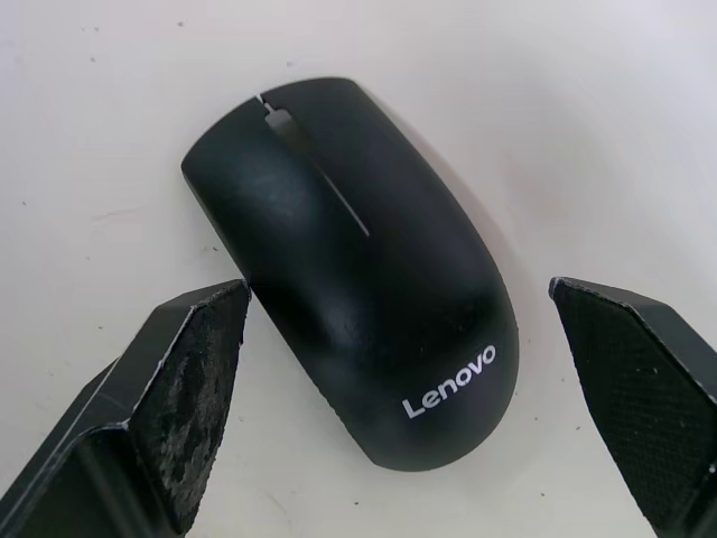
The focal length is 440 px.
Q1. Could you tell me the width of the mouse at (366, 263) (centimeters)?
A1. 5.4 centimeters

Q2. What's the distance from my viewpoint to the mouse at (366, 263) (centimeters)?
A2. 9.9 centimeters

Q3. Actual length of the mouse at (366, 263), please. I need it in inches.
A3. 4.1 inches

